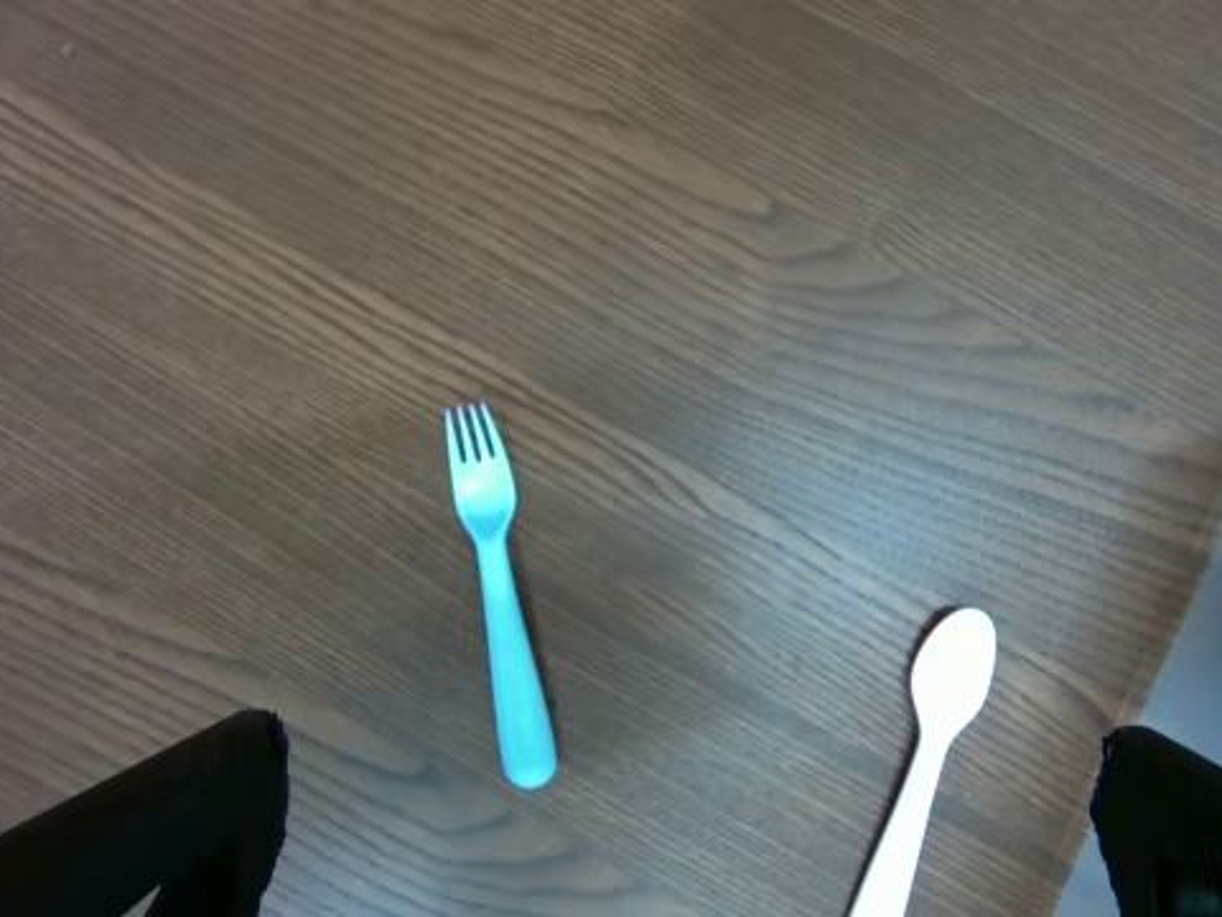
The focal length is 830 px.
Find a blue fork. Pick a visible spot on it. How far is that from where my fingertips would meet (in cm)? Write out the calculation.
Where the fingertips would meet: pixel (689, 753), depth ≈ 9.5 cm
Blue fork: pixel (482, 472), depth ≈ 34.4 cm
Forward = object depth − fingertip depth = 34.4 − 9.5 = 24.9 cm
Right of the fingertips ≈ -8.9 cm
Down from the fingertips ≈ -2.9 cm
Straight-line distance = √(forward² + right² + down²) = √(24.9² + (-8.9)² + (-2.9)²) = 26.6 cm
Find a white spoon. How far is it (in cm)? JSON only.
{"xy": [953, 666], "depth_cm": 34.7}
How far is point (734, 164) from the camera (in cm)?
36.8
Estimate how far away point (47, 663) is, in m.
0.339
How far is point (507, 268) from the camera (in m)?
0.360
